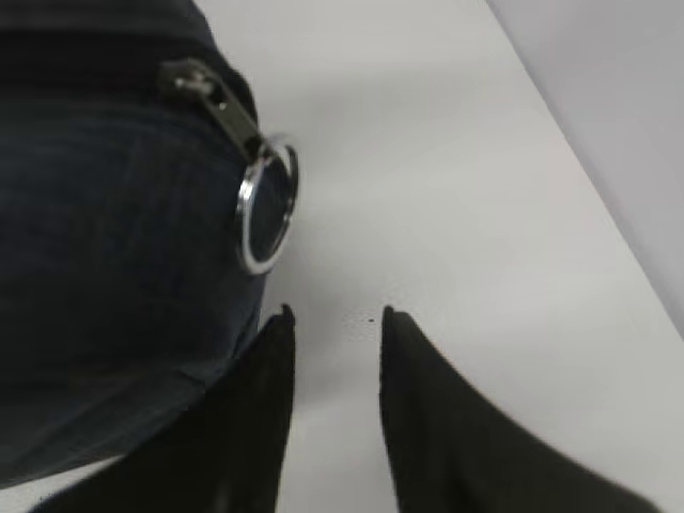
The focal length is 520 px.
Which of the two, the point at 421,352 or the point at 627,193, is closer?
the point at 421,352

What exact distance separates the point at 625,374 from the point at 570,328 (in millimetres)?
40

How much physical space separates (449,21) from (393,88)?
3.31 inches

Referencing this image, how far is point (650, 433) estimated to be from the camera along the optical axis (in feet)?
0.961

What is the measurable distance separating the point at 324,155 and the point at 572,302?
0.174 m

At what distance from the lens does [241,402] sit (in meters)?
0.081

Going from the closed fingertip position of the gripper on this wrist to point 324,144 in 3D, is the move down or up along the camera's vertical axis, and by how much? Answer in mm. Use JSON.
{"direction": "up", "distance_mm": 82}

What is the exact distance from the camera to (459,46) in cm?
38.5

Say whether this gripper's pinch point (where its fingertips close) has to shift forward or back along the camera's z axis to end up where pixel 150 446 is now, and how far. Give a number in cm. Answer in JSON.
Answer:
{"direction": "back", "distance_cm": 5.0}

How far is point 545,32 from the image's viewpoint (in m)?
0.366

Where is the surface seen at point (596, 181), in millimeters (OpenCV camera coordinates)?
(169, -38, 355)

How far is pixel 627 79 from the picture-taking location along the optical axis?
1.040 ft

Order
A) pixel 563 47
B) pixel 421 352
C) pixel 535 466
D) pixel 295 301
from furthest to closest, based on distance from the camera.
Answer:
1. pixel 563 47
2. pixel 295 301
3. pixel 421 352
4. pixel 535 466

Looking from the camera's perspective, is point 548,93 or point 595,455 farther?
point 548,93

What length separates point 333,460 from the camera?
25.0 cm

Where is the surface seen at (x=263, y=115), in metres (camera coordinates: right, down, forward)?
(-0.050, -0.074, 0.322)

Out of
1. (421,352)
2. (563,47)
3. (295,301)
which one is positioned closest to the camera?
(421,352)

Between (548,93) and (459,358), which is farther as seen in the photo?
(548,93)

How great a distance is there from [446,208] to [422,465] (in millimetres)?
254

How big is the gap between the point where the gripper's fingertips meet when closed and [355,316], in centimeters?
16.2

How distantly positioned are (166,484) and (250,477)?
0.010 metres

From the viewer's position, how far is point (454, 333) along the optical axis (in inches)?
11.46

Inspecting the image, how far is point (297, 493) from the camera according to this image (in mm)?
240

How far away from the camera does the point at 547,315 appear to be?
0.309 m

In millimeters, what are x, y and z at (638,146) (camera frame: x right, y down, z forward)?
(178, -55, 321)

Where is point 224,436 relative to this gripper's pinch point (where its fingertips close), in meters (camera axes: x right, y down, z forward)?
(-0.015, 0.002, -0.049)

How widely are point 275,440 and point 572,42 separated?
34.3 cm
